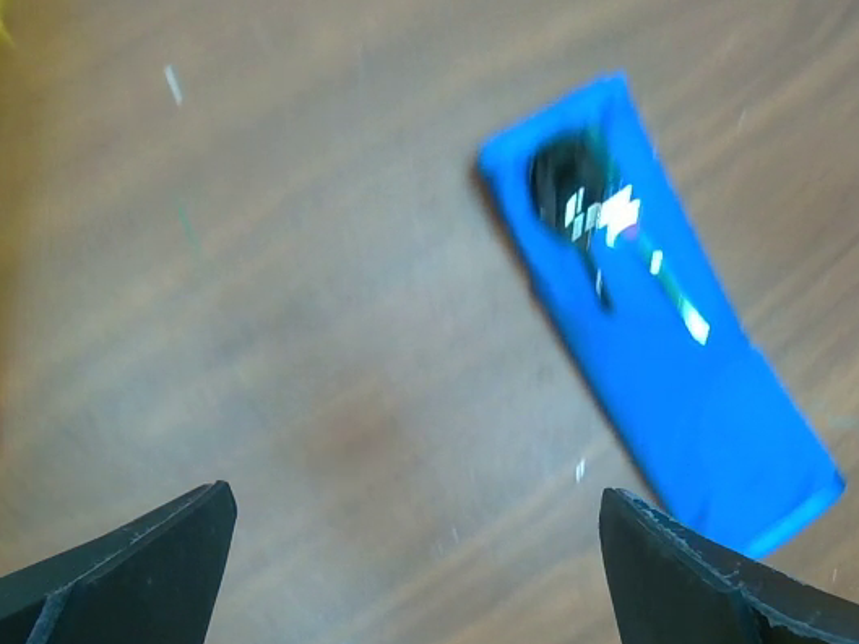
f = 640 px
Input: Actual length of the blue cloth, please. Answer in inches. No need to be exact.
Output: About 10 inches.
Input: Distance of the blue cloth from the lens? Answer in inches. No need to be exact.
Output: About 13 inches.
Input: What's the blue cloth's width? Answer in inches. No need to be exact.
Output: About 3 inches.
